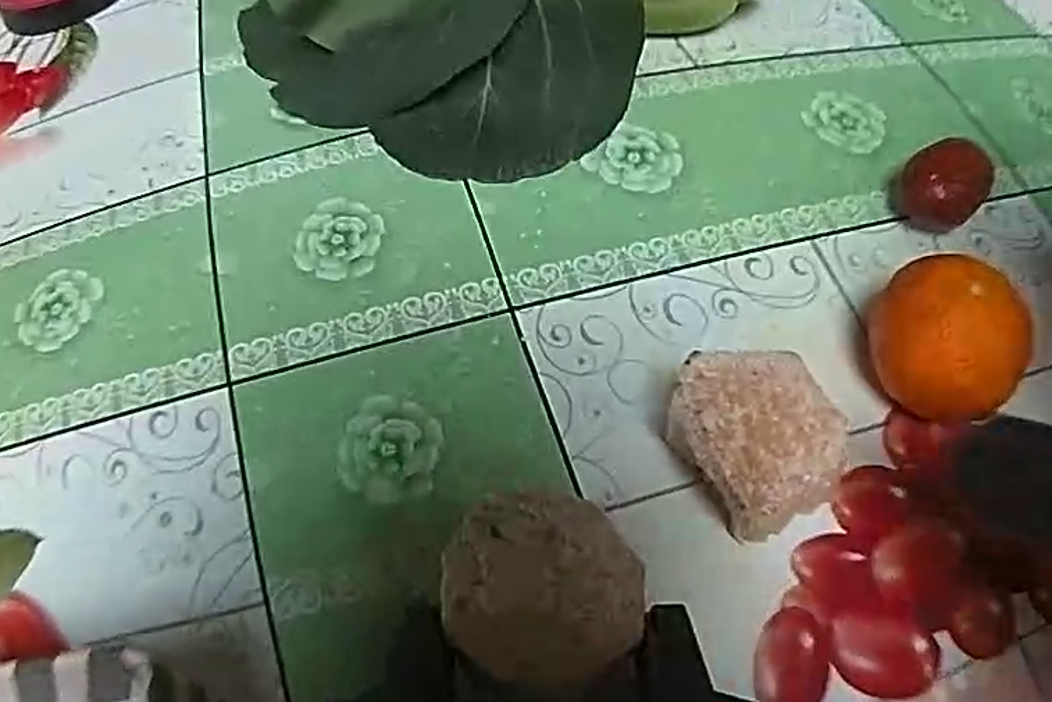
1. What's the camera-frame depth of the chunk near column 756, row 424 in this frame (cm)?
14
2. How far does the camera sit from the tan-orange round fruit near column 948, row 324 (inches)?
6
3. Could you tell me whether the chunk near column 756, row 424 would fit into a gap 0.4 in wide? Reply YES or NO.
NO.
